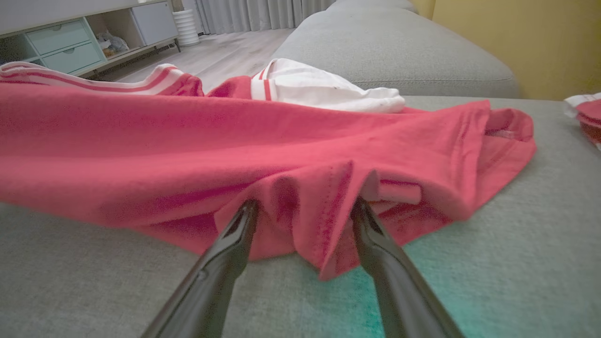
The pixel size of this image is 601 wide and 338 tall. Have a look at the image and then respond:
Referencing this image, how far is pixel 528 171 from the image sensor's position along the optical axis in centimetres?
14.8

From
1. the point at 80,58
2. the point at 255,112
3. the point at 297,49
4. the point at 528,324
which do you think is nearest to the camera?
the point at 528,324

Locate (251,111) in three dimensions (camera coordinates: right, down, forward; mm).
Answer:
(-32, -49, 148)

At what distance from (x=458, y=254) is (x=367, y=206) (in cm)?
5.4

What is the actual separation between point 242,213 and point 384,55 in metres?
0.499

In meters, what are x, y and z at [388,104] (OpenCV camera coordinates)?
(0.072, -0.069, 0.192)

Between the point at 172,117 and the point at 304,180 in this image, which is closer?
the point at 304,180

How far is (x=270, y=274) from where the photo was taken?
0.109 meters

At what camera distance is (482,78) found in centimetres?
40.9

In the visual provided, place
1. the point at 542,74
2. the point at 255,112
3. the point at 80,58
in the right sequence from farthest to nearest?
the point at 80,58
the point at 542,74
the point at 255,112

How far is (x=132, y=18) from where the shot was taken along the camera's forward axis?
1.953 metres

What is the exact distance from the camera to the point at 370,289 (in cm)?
10.0

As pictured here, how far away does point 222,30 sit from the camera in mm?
3250

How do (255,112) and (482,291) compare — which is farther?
(255,112)

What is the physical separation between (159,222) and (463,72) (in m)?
0.525

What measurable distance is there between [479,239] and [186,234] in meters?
0.152

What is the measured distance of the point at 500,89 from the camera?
1.341 feet

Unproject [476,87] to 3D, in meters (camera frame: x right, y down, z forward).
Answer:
(0.318, -0.182, 0.408)

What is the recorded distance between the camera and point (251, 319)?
0.315 feet

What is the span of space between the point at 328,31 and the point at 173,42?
2.893 meters

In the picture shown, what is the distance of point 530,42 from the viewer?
42.9 cm

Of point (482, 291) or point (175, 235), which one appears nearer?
point (482, 291)
